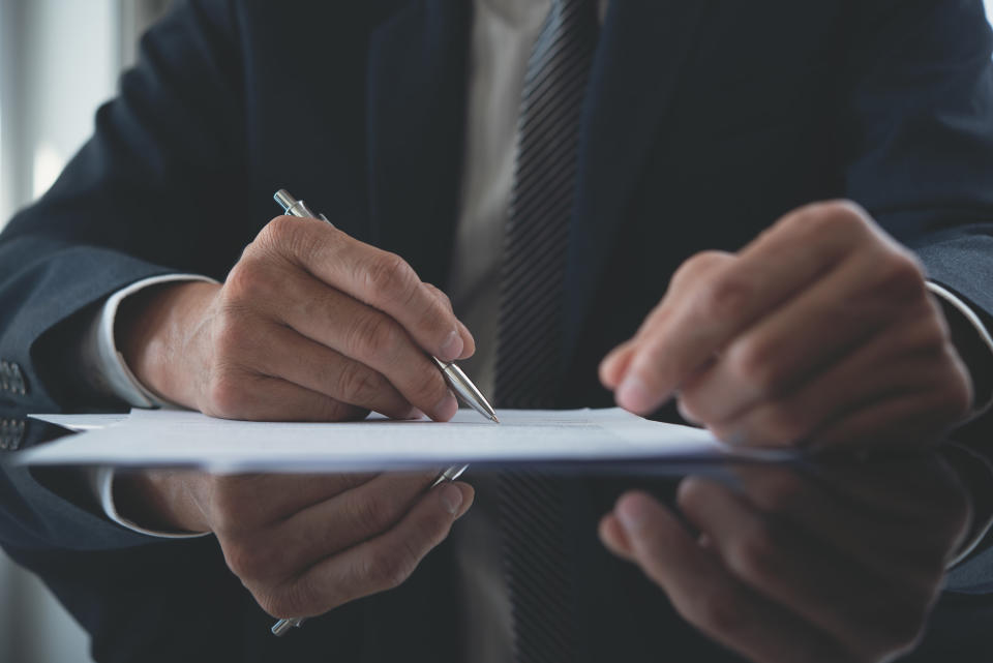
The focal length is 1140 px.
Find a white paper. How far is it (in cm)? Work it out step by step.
Position in the image: (372, 440)
Endpoints: (16, 460), (714, 440)
Size in pixels = sqrt((714 - 16)^2 + (460 - 440)^2) = 698 px
True size: about 27.0 cm
Depth = focal length * true size / size in pixels = 1140 * 27.0 / 698 = 44.1 cm
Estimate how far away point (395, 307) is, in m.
0.538
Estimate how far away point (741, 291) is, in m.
0.427
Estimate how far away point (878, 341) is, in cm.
44.4
